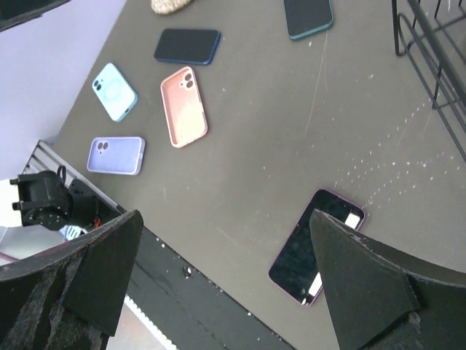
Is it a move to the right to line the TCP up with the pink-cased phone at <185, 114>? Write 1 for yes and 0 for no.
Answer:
0
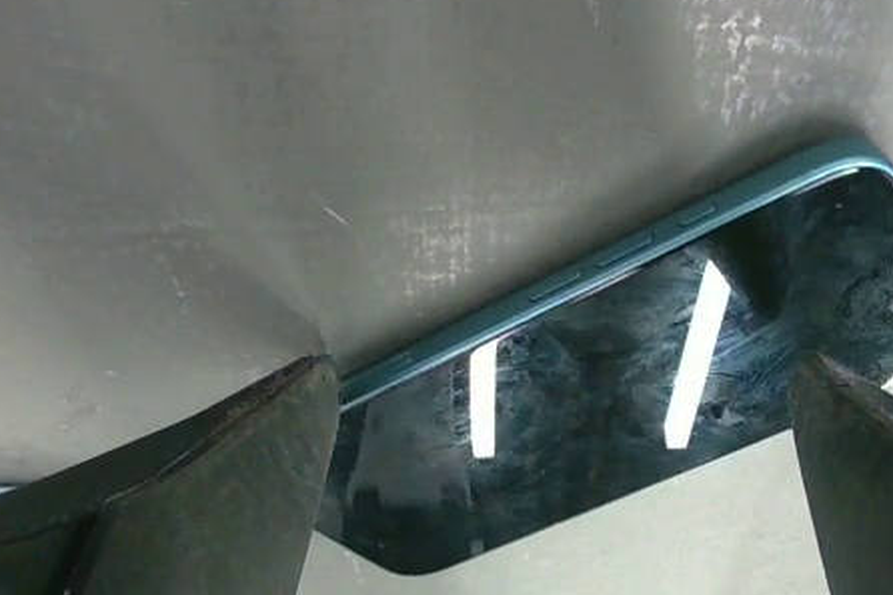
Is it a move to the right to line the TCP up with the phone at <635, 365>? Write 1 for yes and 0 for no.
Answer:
1
